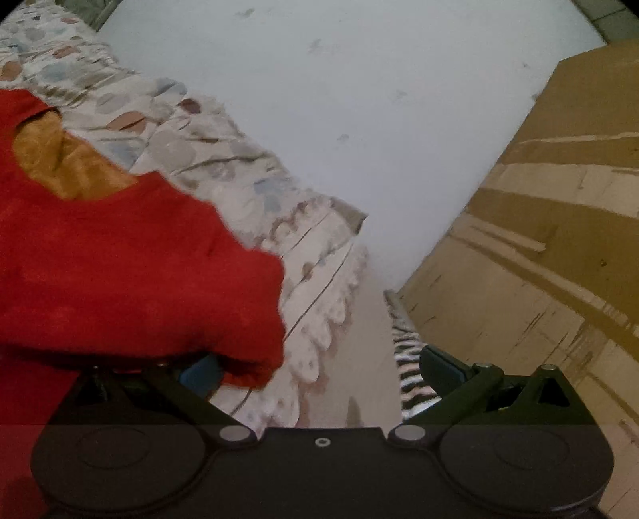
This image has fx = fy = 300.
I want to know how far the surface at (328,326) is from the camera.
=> ~27.6 cm.
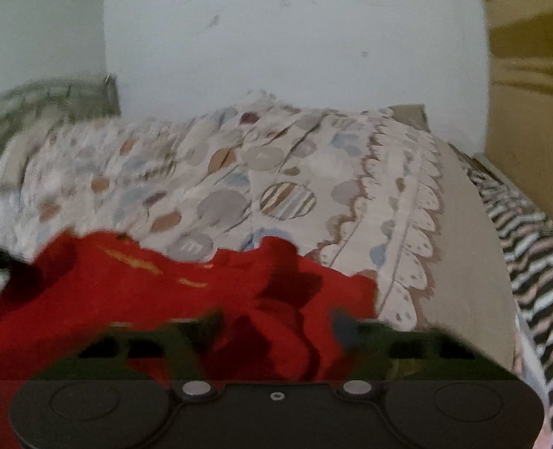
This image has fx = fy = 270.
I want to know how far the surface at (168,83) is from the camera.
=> ~145.1 cm.
